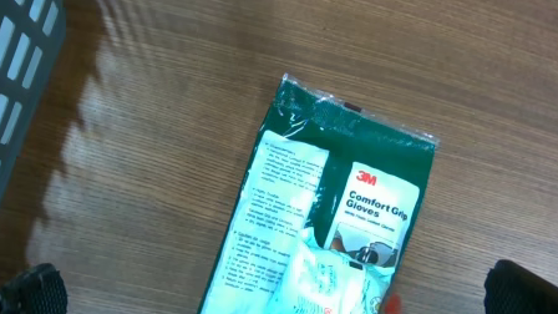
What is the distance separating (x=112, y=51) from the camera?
30.3 centimetres

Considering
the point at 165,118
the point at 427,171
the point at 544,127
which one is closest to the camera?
the point at 165,118

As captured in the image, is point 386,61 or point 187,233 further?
point 386,61

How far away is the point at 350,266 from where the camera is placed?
0.884 feet

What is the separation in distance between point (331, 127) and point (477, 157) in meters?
0.130

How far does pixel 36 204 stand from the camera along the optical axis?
0.286 meters

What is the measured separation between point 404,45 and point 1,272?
0.349 m

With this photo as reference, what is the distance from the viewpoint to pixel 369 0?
0.336 metres

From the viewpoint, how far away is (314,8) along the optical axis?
0.328 meters

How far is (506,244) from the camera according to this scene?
334 mm

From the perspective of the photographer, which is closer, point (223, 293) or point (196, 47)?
point (223, 293)

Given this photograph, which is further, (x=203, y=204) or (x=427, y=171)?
(x=427, y=171)

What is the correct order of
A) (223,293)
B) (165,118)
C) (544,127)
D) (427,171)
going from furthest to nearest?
(544,127), (427,171), (165,118), (223,293)

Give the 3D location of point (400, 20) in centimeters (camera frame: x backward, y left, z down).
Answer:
(-33.8, -10.3, -11.5)

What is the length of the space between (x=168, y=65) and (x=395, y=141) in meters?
0.186

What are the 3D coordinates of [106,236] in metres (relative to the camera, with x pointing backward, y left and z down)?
(-0.291, 0.124, 0.057)

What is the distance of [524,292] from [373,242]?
0.226 meters

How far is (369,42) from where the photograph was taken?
332 mm

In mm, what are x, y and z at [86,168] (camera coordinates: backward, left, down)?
(-293, 140, 8)

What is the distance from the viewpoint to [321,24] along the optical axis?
1.076 feet

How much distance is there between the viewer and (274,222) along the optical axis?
0.293 m

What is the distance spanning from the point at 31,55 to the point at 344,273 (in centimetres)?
23.6

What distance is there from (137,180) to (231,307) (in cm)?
11.3
